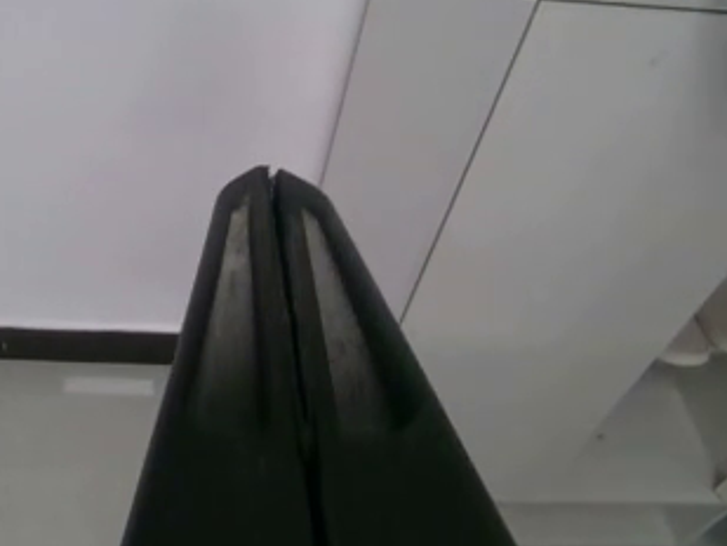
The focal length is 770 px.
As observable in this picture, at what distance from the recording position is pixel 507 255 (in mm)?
571

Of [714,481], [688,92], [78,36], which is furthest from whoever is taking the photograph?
[714,481]

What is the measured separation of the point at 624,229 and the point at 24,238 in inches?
25.48

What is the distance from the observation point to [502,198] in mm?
524

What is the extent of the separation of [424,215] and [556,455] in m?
0.40

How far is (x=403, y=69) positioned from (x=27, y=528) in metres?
0.70

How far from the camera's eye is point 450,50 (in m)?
0.53

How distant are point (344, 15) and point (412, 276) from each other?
0.28 meters

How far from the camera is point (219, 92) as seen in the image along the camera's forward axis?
76.0 cm

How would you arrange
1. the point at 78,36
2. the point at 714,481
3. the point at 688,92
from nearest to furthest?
the point at 688,92 → the point at 78,36 → the point at 714,481

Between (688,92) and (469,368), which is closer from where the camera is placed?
(688,92)

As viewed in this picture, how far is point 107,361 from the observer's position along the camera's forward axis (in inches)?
41.72

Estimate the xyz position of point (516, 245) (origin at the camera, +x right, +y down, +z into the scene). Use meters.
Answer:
(0.102, -0.020, 0.566)

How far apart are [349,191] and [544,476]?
0.39 meters

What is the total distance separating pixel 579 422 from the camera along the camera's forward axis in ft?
2.65

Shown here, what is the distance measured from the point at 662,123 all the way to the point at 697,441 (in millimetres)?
682

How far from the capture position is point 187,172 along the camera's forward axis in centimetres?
83.2

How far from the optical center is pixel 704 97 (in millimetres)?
492

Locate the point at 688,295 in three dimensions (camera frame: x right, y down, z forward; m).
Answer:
(0.244, 0.015, 0.657)

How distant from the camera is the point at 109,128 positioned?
2.522 ft

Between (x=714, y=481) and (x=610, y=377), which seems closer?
(x=610, y=377)

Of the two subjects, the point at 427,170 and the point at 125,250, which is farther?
the point at 125,250

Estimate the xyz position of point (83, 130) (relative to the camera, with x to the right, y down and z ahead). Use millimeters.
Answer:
(-291, -149, 763)
